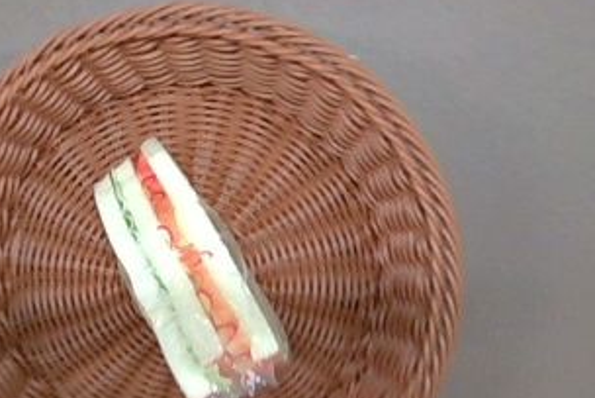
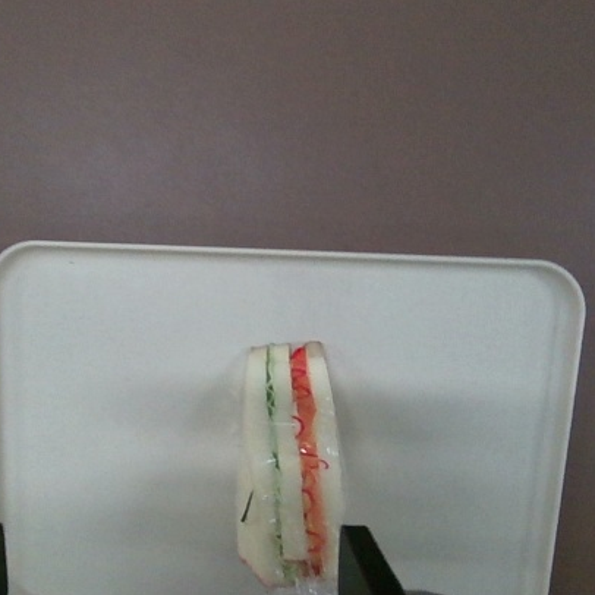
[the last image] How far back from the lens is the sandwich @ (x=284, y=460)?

Roughly 0.313 m.

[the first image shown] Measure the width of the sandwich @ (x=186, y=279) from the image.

I'd estimate 0.053 m.

